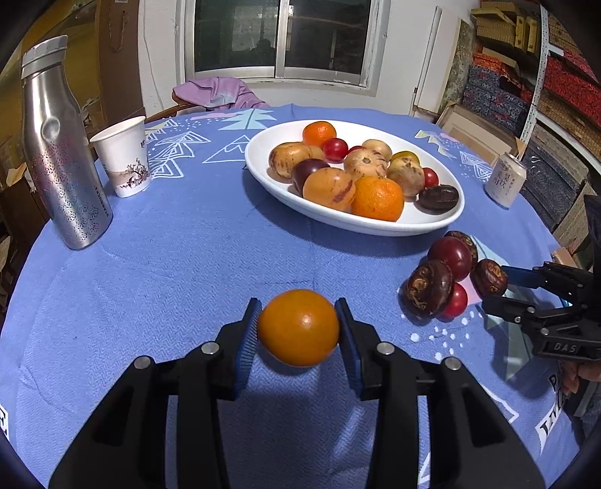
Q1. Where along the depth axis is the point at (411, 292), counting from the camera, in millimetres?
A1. 143

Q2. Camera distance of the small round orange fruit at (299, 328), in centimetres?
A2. 9.2

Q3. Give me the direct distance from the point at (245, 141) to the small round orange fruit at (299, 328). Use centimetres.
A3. 31.0

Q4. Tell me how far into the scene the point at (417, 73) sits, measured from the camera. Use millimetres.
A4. 1011

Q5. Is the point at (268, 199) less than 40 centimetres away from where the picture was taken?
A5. yes

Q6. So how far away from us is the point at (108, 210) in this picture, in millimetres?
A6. 185

